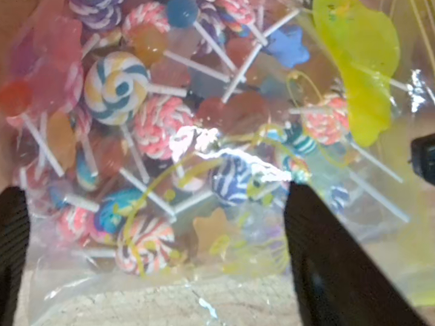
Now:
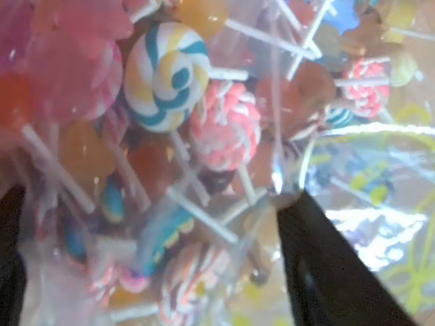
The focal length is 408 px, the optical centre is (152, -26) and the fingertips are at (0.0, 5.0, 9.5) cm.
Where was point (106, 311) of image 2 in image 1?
[79, 249]
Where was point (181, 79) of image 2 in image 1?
[122, 90]
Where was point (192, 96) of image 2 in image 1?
[131, 102]
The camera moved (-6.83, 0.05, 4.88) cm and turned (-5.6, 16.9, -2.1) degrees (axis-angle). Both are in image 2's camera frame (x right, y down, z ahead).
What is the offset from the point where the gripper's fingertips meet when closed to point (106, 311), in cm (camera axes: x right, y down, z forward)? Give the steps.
Same point in image 1: (79, 249)
Lens distortion: small
Corrected for the turn = (79, 249) rotated by (5.6, -16.9, 2.1) degrees = (-57, 214)
Parallax in x = -57 - 106 = -163 px
Pixels from centre = -57 - 152 = -209 px
Depth = (focal length * move right - pixels from centre * move ahead) / parallax = (408 * (-6.83) - (-209) * 4.88) / (-163) = (-2786.64 - (-1019.92)) / (-163) = -1766.72 / (-163) = 10.8 cm
Right of the camera ~ -1.2 cm
Down from the camera ~ 8.4 cm
From the fingertips = (right, down, depth) - fingertips = (-1.2, 8.4, 10.8) - (0.0, 5.0, 9.5) = (-1.2, 3.4, 1.3) cm
Is that point where the fingertips would close? no
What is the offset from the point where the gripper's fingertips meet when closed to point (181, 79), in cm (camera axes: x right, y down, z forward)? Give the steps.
Same point in image 1: (122, 90)
Lens distortion: small
Corrected for the turn = (122, 90) rotated by (5.6, -16.9, 2.1) degrees = (-7, 51)
Parallax in x = -7 - 181 = -188 px
Pixels from centre = -7 - 152 = -159 px
Depth = (focal length * move right - pixels from centre * move ahead) / parallax = (408 * (-6.83) - (-159) * 4.88) / (-188) = (-2786.64 - (-775.92)) / (-188) = -2010.72 / (-188) = 10.7 cm
Right of the camera ~ 0.8 cm
Down from the camera ~ 2.6 cm
From the fingertips = (right, down, depth) - fingertips = (0.8, 2.6, 10.7) - (0.0, 5.0, 9.5) = (0.8, -2.4, 1.2) cm
Is that point where the fingertips would close? no
